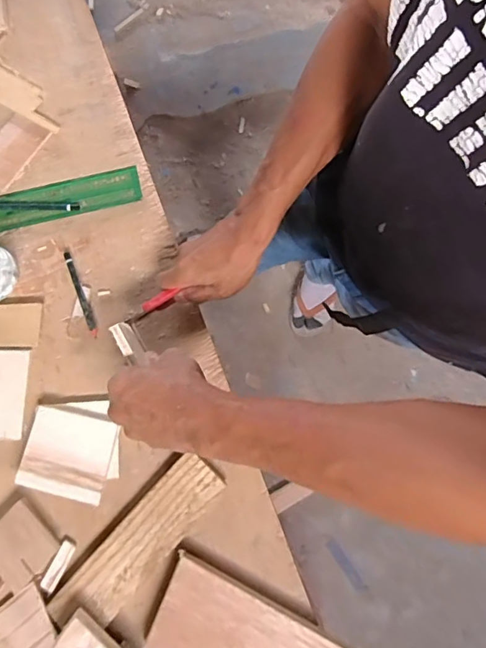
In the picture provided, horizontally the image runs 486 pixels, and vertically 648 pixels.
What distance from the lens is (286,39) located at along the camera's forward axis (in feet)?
4.420

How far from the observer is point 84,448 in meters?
0.534

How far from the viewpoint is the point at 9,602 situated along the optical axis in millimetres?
533

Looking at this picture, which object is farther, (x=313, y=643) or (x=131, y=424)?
(x=313, y=643)

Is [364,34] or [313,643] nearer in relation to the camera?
[364,34]

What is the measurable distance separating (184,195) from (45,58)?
0.819 metres

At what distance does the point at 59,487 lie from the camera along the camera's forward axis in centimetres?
53.1

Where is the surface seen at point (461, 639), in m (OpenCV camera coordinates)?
(0.449, 0.613, 1.295)

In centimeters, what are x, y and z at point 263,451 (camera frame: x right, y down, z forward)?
(1.2, 8.0, 38.7)

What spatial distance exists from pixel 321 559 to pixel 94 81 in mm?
1166

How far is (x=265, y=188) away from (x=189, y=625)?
1.334 ft

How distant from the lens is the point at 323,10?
135.1cm

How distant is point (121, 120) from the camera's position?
1.848ft

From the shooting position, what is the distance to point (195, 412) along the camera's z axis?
415 mm

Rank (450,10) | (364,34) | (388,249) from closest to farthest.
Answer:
(450,10), (364,34), (388,249)

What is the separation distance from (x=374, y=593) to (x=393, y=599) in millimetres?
43

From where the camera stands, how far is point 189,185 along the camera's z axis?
1.365 meters

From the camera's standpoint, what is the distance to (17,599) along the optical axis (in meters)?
0.534

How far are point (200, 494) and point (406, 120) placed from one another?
1.344 feet

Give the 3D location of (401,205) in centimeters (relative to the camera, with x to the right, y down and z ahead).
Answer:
(12.2, -9.9, 37.3)

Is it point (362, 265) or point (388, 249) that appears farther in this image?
point (362, 265)

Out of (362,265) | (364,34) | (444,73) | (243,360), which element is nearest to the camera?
(444,73)

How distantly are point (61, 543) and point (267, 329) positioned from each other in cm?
90.2
